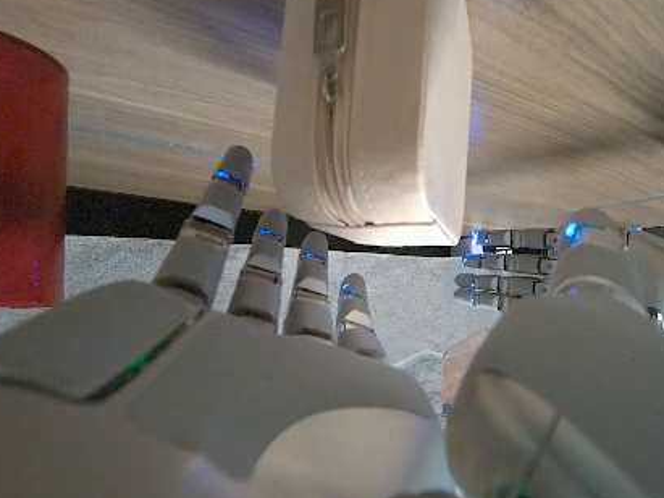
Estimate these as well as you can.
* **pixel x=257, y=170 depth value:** 0.41 metres
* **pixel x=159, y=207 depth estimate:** 0.58 metres
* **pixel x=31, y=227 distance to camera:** 0.22 metres
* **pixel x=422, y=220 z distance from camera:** 0.11 metres
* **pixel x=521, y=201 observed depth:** 0.46 metres
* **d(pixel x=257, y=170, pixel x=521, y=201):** 0.35 metres
